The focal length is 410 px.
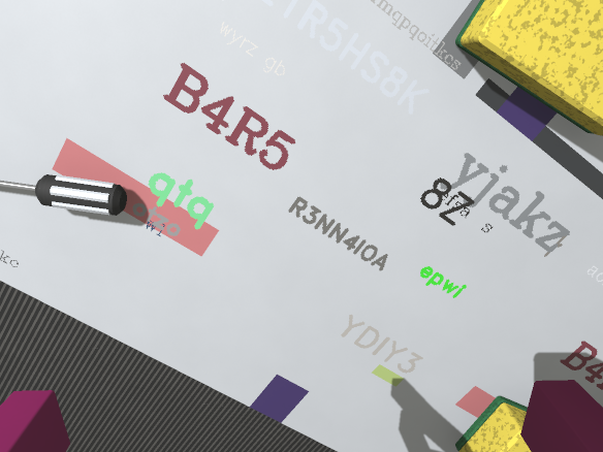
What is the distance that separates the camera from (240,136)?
232 mm

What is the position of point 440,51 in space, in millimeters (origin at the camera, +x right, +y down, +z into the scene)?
(73, -92, 219)

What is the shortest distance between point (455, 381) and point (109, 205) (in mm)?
262

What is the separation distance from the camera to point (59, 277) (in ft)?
0.850

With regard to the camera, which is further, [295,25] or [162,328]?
[162,328]

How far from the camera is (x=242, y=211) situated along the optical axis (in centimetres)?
24.7

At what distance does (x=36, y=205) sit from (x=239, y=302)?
0.136 metres

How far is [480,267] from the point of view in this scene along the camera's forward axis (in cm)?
26.6

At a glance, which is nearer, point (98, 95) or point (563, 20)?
point (563, 20)

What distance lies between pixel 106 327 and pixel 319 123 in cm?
19.5

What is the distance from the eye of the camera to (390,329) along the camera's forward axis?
0.922ft

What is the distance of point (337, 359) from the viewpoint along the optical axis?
0.289 metres

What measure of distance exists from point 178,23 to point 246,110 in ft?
0.179

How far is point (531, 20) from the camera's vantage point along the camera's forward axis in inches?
7.37

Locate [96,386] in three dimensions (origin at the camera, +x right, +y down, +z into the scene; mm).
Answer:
(-602, 472, 1178)

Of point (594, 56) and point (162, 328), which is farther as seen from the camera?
point (162, 328)

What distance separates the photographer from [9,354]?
1.130 meters
